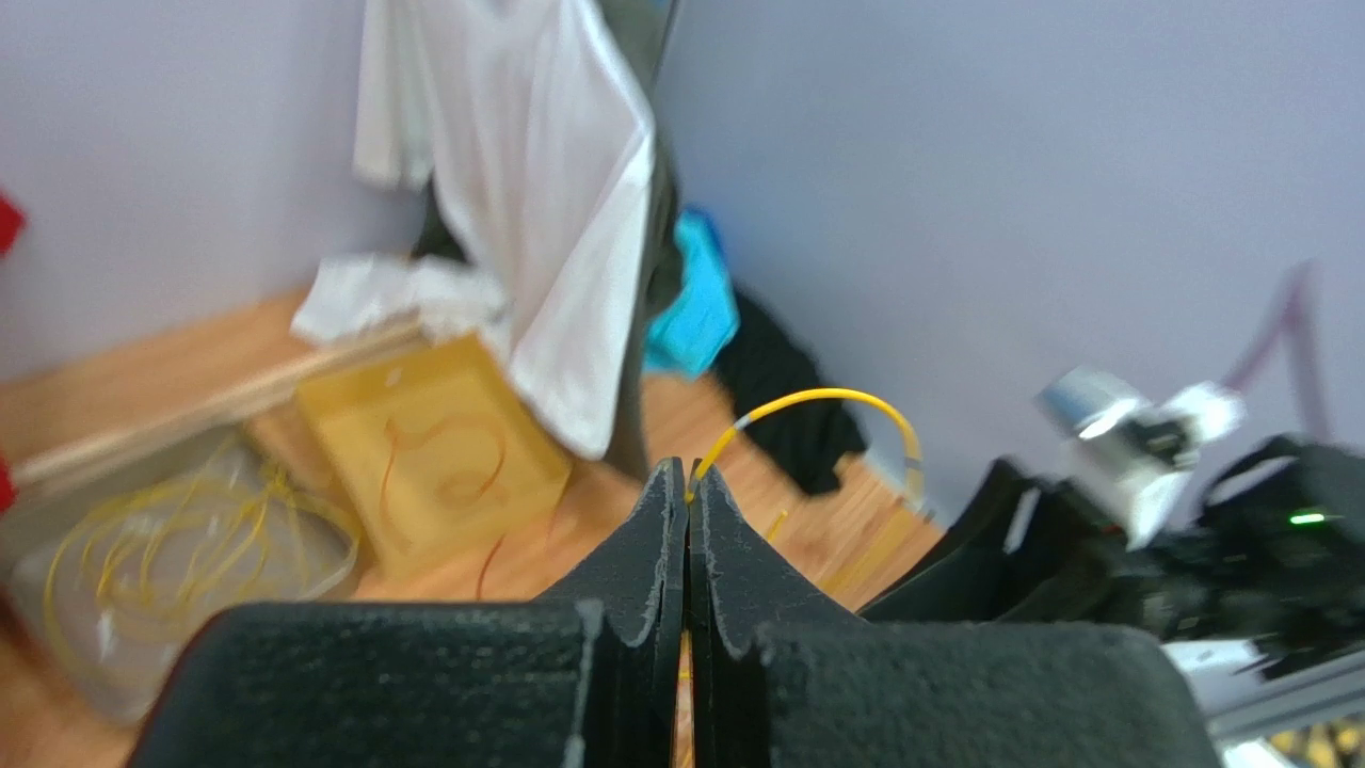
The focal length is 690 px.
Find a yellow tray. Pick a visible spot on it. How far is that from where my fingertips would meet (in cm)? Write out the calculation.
Where the fingertips would meet: pixel (688, 479), depth ≈ 14.9 cm
Yellow tray: pixel (452, 467), depth ≈ 68.9 cm
Forward = object depth − fingertip depth = 68.9 − 14.9 = 54.0 cm
Right of the fingertips ≈ -23.8 cm
Down from the fingertips ≈ 5.8 cm
Distance = √(forward² + right² + down²) = √(54.0² + (-23.8)² + 5.8²) = 59.3 cm
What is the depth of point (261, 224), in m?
0.687
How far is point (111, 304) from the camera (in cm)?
63.3
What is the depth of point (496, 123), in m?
0.523
